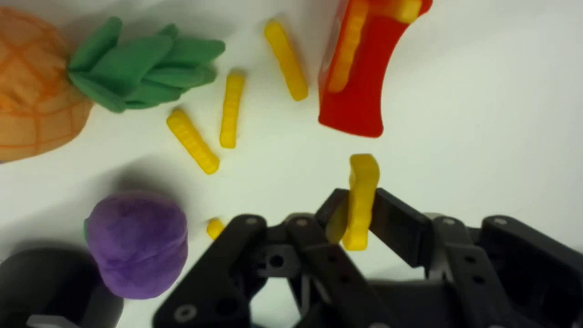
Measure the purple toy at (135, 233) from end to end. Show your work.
Physical size ≈ 7.8 cm
Endpoints: (134, 192), (139, 299)
Size in pixels = √((139 − 134)² + (299 − 192)²) = 107 px
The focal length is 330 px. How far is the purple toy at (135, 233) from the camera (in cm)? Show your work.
Distance from the camera = focal length × physical size ÷ size in pixels = 330 × 7.8 ÷ 107 = 24.1 cm
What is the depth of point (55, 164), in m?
0.252
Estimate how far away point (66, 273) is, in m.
0.271
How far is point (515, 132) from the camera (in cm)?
26.8
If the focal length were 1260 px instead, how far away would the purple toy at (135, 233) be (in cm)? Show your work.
Distance from the camera = focal length × physical size ÷ size in pixels = 1260 × 7.8 ÷ 107 = 91.9 cm
